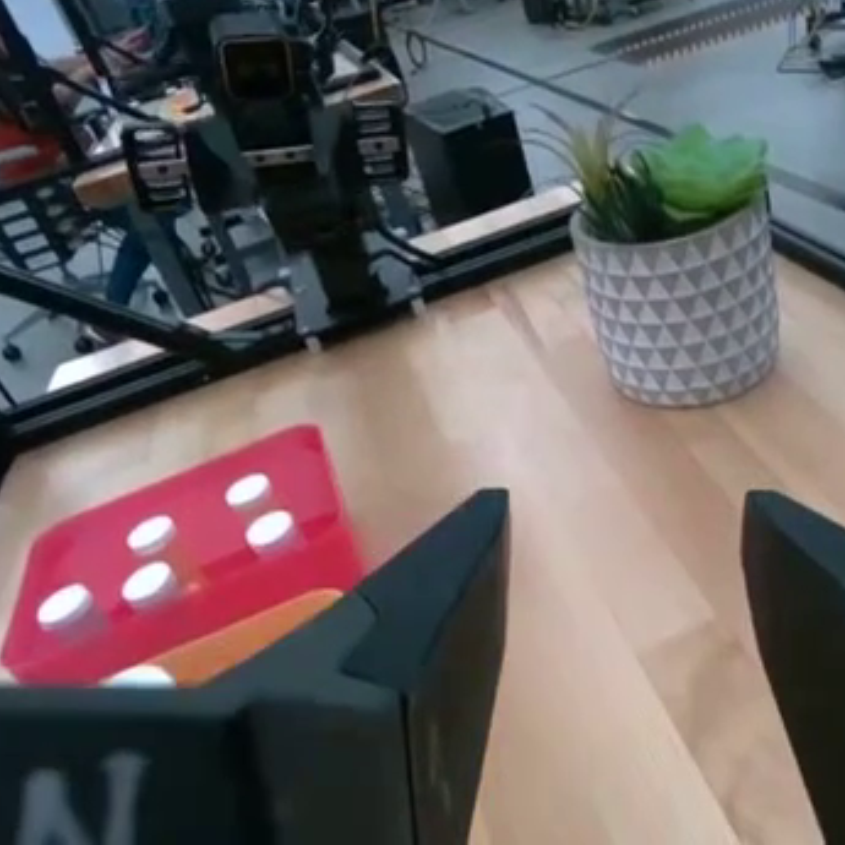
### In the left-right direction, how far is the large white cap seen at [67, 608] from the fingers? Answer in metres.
0.268 left

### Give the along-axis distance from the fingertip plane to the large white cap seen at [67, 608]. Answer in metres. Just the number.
0.259

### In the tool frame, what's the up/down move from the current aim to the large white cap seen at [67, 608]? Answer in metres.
0.197 down

